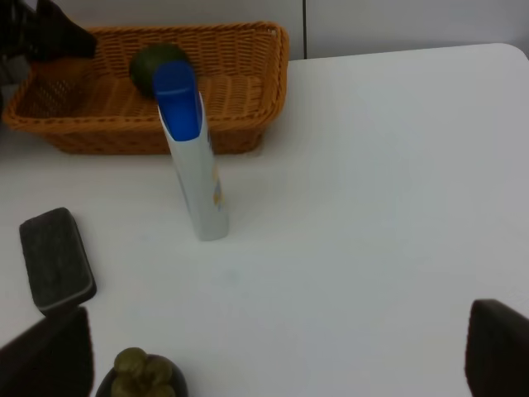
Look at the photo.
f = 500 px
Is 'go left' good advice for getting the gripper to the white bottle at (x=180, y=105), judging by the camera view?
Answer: yes
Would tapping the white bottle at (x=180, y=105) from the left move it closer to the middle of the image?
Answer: yes
